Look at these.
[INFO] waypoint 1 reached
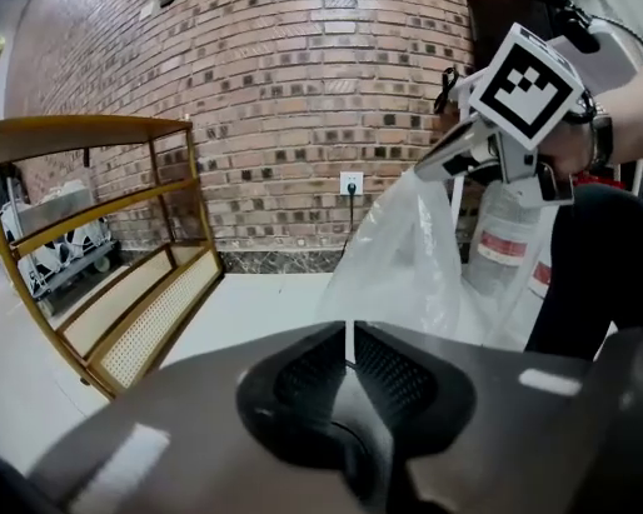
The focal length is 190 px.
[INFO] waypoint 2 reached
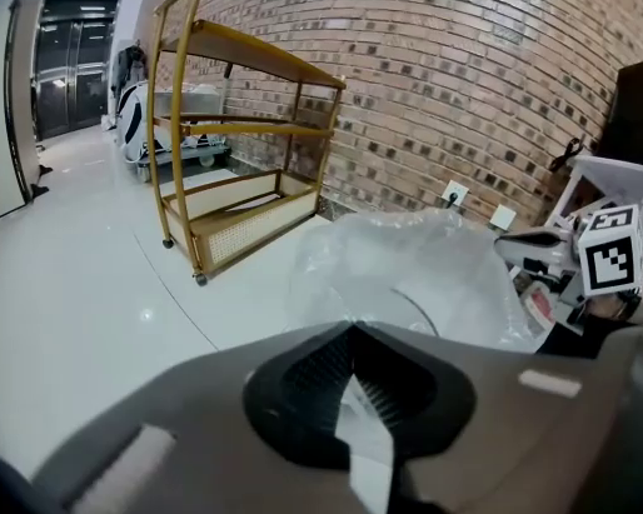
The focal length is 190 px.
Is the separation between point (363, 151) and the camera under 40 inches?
yep
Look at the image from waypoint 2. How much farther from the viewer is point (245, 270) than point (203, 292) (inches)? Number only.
3.8
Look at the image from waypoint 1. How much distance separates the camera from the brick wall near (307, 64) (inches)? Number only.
17.9
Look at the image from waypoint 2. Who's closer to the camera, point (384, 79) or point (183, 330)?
point (183, 330)
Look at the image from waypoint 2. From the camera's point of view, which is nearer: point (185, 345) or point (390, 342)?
point (390, 342)
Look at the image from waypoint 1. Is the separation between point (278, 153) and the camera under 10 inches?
nope
